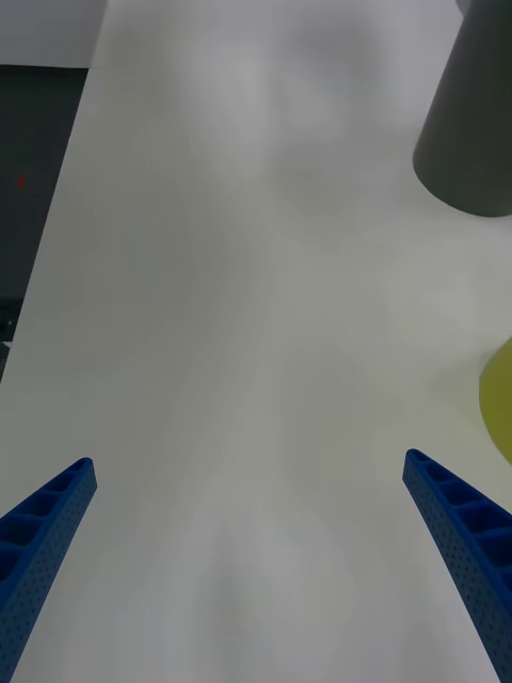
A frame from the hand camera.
Could you estimate how far the surface at (63, 432) is from the camera? I'd estimate 34.1 centimetres.
what depth is the surface at (450, 382) at The surface at (450, 382) sits about 40.0 centimetres away.
From where the camera stands, is the surface at (285, 229) or the surface at (54, 324) closer? The surface at (54, 324) is closest.
What's the as-the-crow-flies distance from the surface at (450, 382) to the surface at (63, 432)? Somewhere around 35.1 centimetres.
Need to know if the surface at (458, 343) is further from the camera than the surface at (159, 16). Yes or no? No
distance from camera to the surface at (422, 315)? 43.4 centimetres or so.
How far is the surface at (422, 315) from the surface at (285, 229)? Close to 17.6 centimetres.
Give an estimate of the distance between the surface at (159, 16) and the surface at (54, 324). About 58.1 centimetres, straight-line.
